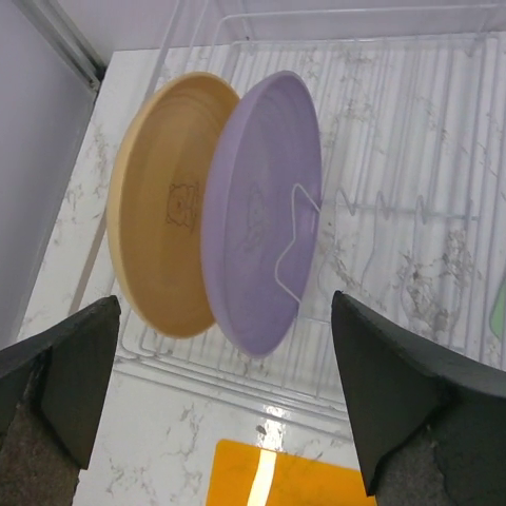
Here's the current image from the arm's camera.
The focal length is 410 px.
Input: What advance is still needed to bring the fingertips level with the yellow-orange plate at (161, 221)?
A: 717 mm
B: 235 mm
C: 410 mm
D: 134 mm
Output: D: 134 mm
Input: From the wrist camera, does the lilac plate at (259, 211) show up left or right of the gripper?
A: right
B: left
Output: A: right
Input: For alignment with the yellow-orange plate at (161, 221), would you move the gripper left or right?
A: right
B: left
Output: B: left
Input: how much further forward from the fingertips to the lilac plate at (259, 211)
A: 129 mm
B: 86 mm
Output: A: 129 mm
